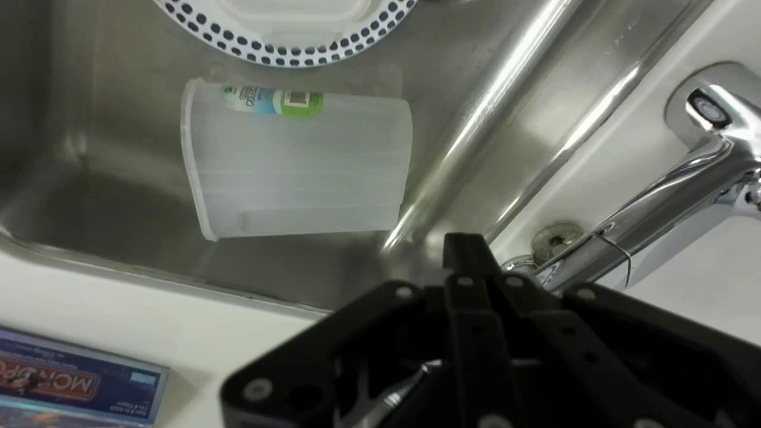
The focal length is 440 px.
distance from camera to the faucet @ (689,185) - 10.0 inches
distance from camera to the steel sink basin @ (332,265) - 21.3 inches
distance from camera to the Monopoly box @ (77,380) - 18.1 inches
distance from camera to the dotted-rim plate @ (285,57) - 16.1 inches
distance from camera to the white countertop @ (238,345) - 19.7 inches
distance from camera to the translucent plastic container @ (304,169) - 16.4 inches
